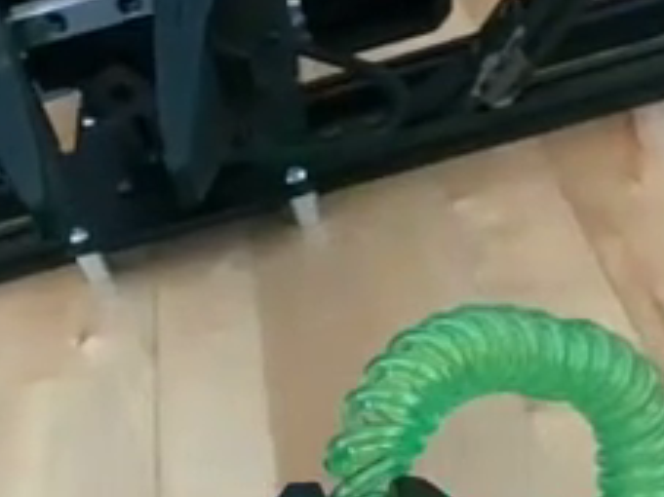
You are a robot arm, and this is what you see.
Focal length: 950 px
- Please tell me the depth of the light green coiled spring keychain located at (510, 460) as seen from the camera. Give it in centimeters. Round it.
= 32
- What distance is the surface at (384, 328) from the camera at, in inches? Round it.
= 15
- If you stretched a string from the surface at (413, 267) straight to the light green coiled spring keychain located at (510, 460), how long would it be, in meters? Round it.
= 0.11
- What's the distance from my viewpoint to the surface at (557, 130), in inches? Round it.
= 18
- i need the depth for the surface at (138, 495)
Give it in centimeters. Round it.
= 35
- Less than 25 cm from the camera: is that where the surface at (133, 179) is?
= no
